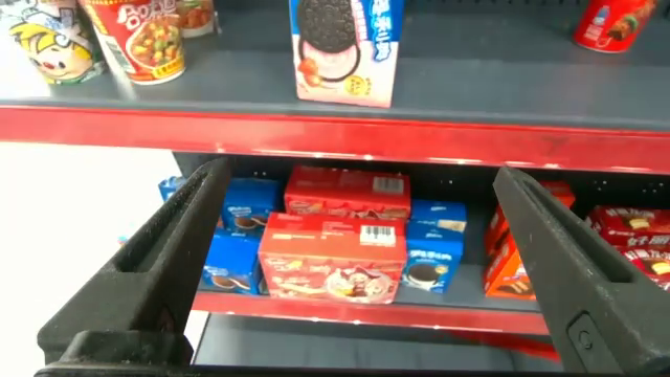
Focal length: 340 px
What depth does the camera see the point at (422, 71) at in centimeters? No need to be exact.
Around 40 centimetres.
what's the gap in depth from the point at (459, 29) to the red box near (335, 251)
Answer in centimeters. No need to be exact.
Just about 8 centimetres.
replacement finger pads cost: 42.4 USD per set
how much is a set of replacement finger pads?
A set of replacement finger pads costs 42.4 USD.
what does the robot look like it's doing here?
It seems to be reaching toward packaged snacks on a shelf with its gripper open.
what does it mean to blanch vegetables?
Boil briefly, then chill in ice water
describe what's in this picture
A dark two-fingered gripper is in front of store-style shelves with red edges, holding snack boxes and instant noodle cups.
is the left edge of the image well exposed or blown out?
Blown out to white
